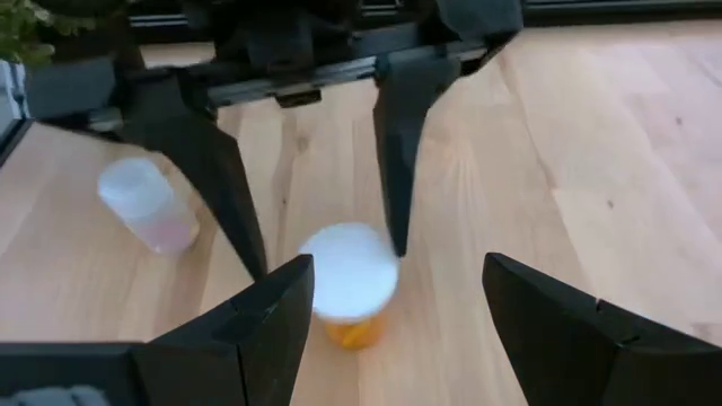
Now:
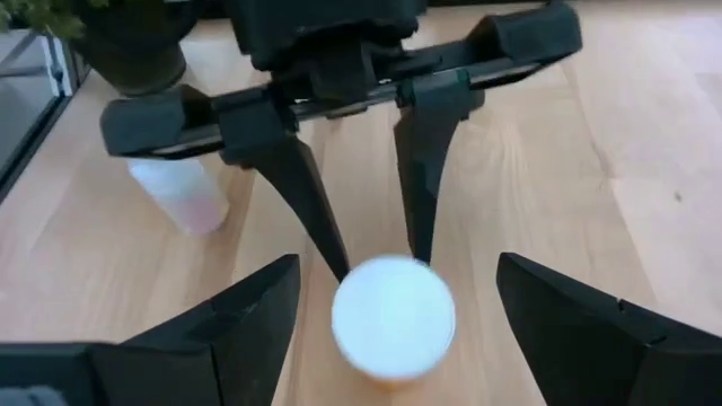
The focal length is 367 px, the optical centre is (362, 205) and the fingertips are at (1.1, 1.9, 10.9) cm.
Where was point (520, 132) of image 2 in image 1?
[473, 148]
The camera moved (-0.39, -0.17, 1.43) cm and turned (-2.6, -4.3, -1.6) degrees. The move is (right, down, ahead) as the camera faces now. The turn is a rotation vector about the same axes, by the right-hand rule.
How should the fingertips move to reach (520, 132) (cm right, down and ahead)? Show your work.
Same point in image 1: (473, 148)
Lens distortion: small
Without the rotation = (473, 148) rotated by (2.6, 4.3, 1.6) degrees = (507, 133)
Disparity in x = 507 - 520 = -13 px
Pixels from centre = 507 - 362 = 145 px
Depth = (focal length × move right - pixels from centre × move ahead) / disparity = (367 × (-0.39) - 145 × 1.43) / (-13) = (-143.13 - 207.35) / (-13) = -350.48 / (-13) = 27.0 cm
Right of the camera = (x - centre x) × depth / focal length = (520 - 362) × 27.0 / 367 = 11.6 cm
Down from the camera = (y - centre y) × depth / focal length = (132 - 205) × 27.0 / 367 = -5.4 cm
From the fingertips = (right, down, depth) - fingertips = (11.6, -5.4, 27.0) - (1.1, 1.9, 10.9) = (10.5, -7.3, 16.1) cm
Between the fingers? no
